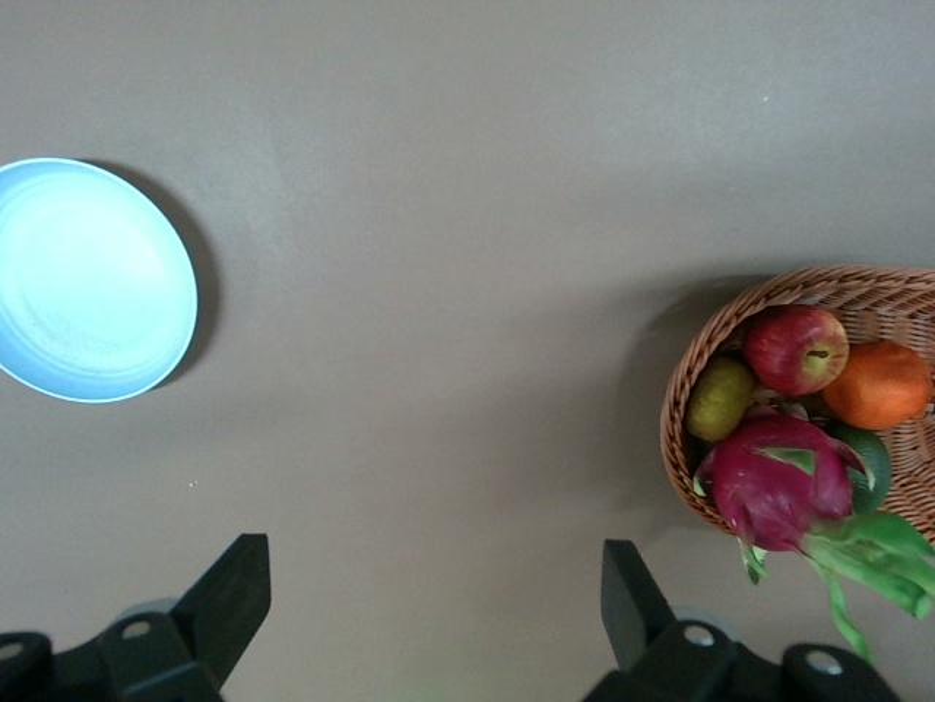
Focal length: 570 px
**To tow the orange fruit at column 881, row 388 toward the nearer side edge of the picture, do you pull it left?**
No.

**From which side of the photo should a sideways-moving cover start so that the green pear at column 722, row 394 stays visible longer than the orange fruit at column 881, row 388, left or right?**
Right.

